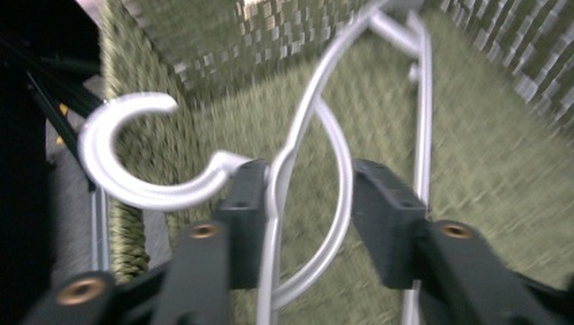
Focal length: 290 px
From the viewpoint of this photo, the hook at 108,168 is 4 in away.
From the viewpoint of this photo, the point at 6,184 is 35 in away.
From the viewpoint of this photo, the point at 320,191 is 9 in away.
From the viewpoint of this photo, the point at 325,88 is 10 in away.
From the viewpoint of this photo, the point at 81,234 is 41 in away.
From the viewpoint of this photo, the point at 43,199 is 40 in away.
